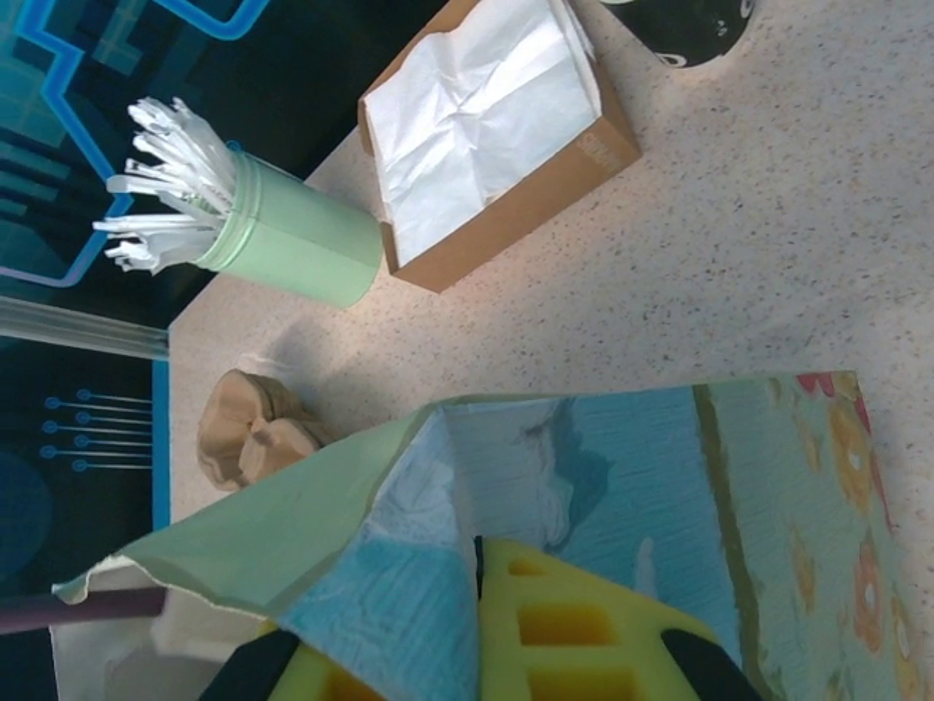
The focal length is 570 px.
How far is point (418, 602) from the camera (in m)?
0.065
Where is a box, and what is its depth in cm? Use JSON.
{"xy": [604, 149], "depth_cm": 38.4}
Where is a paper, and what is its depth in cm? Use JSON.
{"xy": [491, 95], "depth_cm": 44.9}
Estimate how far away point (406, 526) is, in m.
0.072
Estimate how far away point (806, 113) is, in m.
0.332
